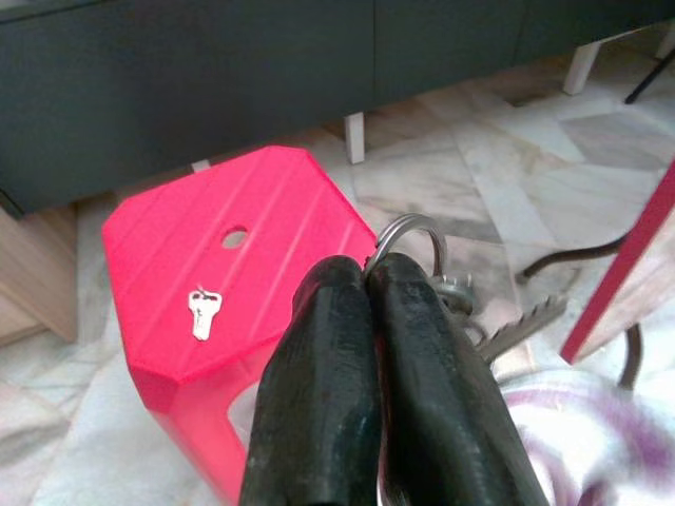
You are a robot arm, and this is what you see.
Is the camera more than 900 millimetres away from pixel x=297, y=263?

No

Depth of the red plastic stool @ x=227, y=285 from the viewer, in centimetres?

39.6 centimetres

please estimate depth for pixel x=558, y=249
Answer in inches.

36.7 inches

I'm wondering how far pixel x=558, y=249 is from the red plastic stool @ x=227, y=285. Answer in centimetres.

79.8 centimetres

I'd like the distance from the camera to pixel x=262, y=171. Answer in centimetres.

50.6 centimetres

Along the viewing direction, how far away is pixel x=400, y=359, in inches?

2.4 inches

